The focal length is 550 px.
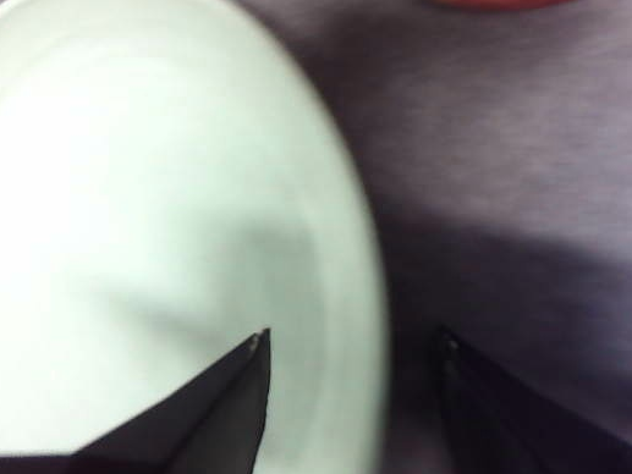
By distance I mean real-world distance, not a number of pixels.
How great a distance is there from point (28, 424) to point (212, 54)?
13.9 cm

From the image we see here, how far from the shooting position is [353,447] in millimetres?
132

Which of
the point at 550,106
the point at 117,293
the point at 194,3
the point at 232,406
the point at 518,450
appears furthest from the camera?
the point at 117,293

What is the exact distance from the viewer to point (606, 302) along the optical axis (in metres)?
0.12

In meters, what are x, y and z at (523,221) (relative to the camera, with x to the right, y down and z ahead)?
(0.048, -0.004, 0.126)

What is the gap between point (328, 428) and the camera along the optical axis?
0.451ft

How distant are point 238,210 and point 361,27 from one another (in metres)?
0.06

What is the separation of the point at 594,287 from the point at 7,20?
181 mm

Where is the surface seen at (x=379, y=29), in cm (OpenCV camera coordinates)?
(1.7, -5.4, 14.3)

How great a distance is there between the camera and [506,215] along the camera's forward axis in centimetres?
12.8

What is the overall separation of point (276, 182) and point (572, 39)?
0.257ft

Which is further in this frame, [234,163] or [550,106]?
[234,163]

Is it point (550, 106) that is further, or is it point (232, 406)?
point (550, 106)

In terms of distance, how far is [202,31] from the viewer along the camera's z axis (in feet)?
0.48

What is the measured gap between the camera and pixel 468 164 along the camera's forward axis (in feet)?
0.43

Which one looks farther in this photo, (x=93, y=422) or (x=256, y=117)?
(x=93, y=422)

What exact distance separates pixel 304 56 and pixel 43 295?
4.64 inches

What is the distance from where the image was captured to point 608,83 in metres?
0.12

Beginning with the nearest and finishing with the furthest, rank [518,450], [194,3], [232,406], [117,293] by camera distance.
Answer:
[518,450] < [232,406] < [194,3] < [117,293]

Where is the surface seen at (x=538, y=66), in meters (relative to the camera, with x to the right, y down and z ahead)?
(0.051, -0.039, 0.124)

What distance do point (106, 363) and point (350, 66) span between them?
117 millimetres

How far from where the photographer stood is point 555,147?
0.12 meters

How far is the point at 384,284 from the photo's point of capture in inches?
5.63
